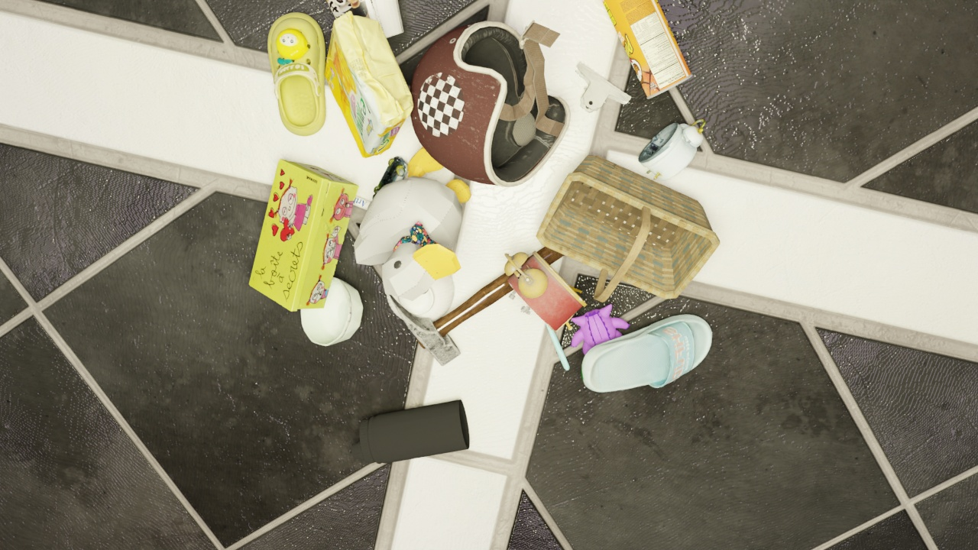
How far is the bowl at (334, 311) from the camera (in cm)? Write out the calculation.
Edges: (309, 340), (358, 291)
Real span across the view ≈ 11.7 cm
Apparent span = √((358 − 309)² + (340 − 291)²) = 69 px
Focal length ≈ 700 px
Depth = focal length × real span ÷ apparent span = 700 × 11.7 ÷ 69 = 118.7 cm
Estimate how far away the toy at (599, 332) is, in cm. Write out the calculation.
Edges: (571, 347), (624, 320)
Real span across the view ≈ 10.1 cm
Apparent span = √((624 − 571)² + (347 − 320)²) = 59 px
Depth = focal length × real span ÷ apparent span = 700 × 10.1 ÷ 59 = 119.8 cm
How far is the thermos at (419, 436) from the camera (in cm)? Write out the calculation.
Edges: (358, 442), (467, 424)
Real span across the view ≈ 19.2 cm
Apparent span = √((467 − 358)² + (442 − 424)²) = 110 px
Depth = focal length × real span ÷ apparent span = 700 × 19.2 ÷ 110 = 122.2 cm
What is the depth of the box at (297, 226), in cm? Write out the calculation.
Edges: (321, 168), (283, 307)
Real span across the view ≈ 23.4 cm
Apparent span = √((321 − 283)² + (307 − 168)²) = 144 px
Depth = focal length × real span ÷ apparent span = 700 × 23.4 ÷ 144 = 113.7 cm
